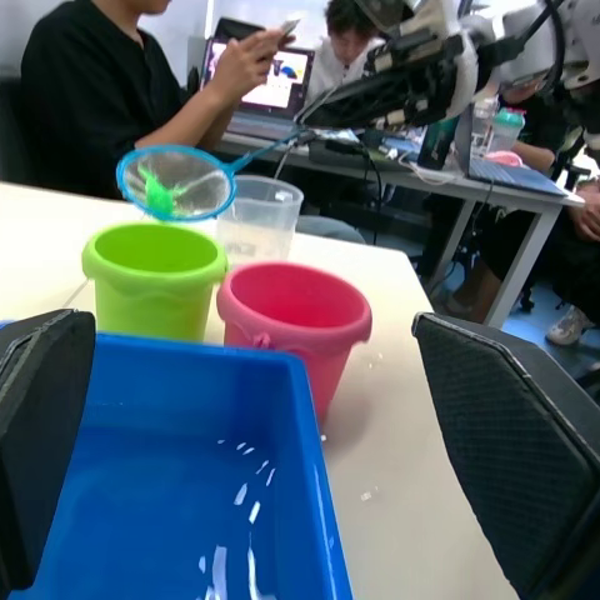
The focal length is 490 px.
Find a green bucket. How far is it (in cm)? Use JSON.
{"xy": [151, 253], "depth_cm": 41.6}
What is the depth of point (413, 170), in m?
1.185
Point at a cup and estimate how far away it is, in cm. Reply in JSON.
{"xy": [274, 218], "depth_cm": 47.4}
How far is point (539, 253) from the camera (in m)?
1.201
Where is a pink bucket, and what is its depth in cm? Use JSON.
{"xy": [288, 306], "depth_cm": 40.2}
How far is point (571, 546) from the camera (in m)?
0.060
